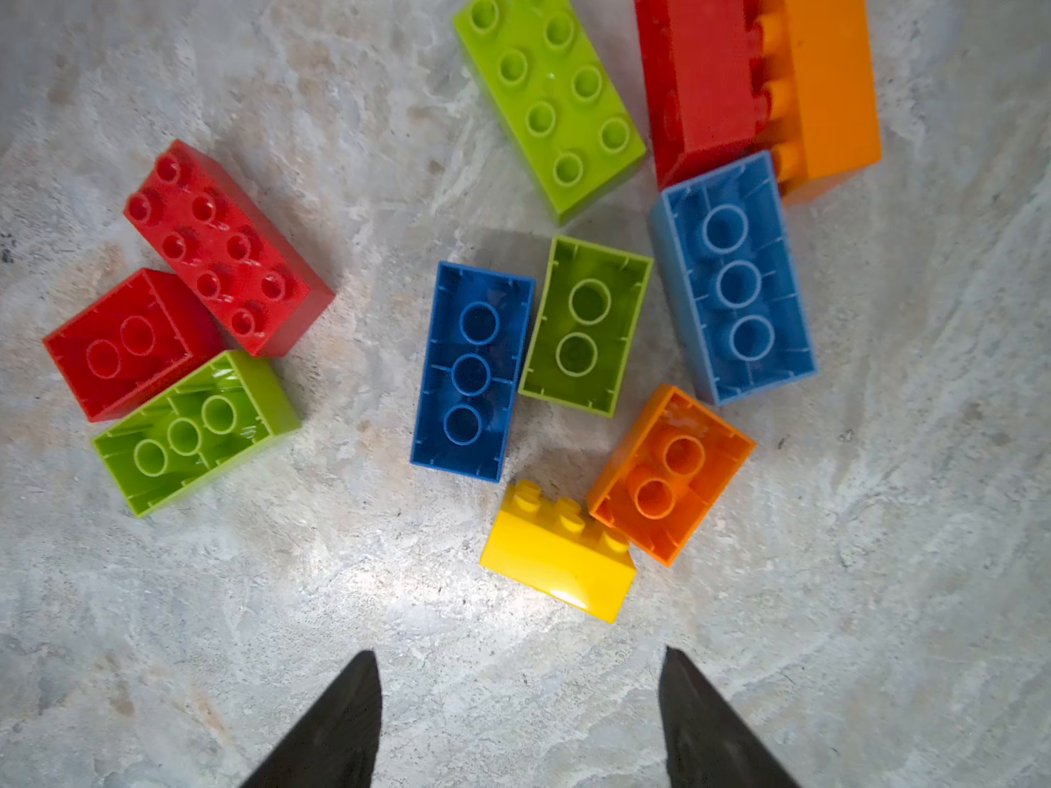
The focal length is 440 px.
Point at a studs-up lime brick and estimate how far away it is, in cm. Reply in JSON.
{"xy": [526, 42], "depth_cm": 13.2}
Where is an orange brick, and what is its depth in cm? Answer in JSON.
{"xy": [679, 455], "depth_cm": 15.1}
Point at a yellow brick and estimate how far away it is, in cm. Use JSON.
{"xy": [552, 548], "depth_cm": 14.3}
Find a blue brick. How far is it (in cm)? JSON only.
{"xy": [718, 225], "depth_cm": 13.8}
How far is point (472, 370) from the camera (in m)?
0.15
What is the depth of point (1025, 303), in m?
0.15
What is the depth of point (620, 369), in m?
0.14
